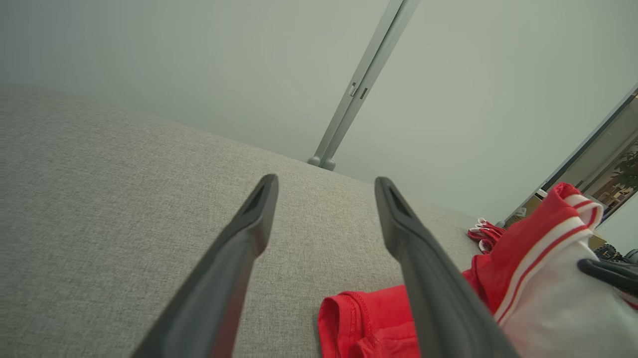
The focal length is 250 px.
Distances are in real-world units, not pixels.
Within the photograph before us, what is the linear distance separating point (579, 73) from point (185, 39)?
3.971 ft

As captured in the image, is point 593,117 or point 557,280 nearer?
point 557,280

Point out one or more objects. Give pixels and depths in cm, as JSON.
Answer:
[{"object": "garment", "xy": [503, 258], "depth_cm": 21.4}]

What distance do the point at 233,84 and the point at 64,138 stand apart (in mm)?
434

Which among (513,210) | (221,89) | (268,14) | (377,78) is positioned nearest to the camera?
(268,14)

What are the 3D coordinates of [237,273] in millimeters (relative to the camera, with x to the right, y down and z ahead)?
(-22, 28, 65)

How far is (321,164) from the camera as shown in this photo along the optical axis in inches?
32.07

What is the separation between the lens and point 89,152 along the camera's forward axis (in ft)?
0.79

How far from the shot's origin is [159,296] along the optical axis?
6.59 inches

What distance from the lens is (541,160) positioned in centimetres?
95.5

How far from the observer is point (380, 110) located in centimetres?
75.1

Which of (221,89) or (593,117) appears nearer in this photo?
(221,89)

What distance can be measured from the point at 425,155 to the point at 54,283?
2.996 feet

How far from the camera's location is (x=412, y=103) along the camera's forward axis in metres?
0.76

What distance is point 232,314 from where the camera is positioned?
6.2 cm

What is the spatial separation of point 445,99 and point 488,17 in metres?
0.24

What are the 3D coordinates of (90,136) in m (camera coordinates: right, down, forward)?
(-0.258, -0.036, 0.263)

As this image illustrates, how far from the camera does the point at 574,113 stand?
0.86m
